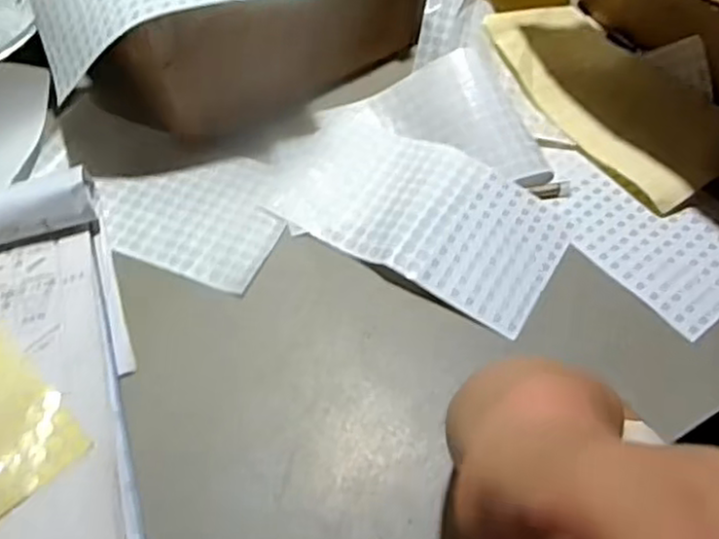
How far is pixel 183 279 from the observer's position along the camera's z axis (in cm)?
50.4

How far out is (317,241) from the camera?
20.61 inches

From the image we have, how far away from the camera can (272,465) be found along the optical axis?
0.431 meters

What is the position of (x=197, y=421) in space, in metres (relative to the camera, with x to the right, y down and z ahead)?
(-0.106, 0.099, 0.445)

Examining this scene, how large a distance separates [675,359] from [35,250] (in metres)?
0.460

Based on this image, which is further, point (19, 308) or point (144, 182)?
point (144, 182)

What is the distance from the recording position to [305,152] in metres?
0.574

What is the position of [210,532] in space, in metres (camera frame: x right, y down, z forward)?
(-0.088, 0.156, 0.405)

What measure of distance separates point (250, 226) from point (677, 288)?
324 millimetres

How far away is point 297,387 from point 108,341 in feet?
0.438

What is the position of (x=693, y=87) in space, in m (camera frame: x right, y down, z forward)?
(0.289, -0.158, 0.596)

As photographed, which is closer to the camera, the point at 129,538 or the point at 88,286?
the point at 129,538

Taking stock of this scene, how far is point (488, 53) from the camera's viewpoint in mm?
593

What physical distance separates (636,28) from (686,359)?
1.088 feet

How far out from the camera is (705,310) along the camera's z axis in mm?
490

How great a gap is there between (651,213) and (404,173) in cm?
19.7

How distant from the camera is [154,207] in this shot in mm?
543

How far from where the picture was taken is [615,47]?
2.053ft

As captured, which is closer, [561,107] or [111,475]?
[111,475]

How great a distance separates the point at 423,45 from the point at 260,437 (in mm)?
366

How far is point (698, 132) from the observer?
569 mm

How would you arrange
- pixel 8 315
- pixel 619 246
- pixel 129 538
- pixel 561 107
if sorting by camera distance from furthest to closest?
pixel 561 107
pixel 619 246
pixel 8 315
pixel 129 538

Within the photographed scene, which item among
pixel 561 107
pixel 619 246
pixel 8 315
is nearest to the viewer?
pixel 8 315
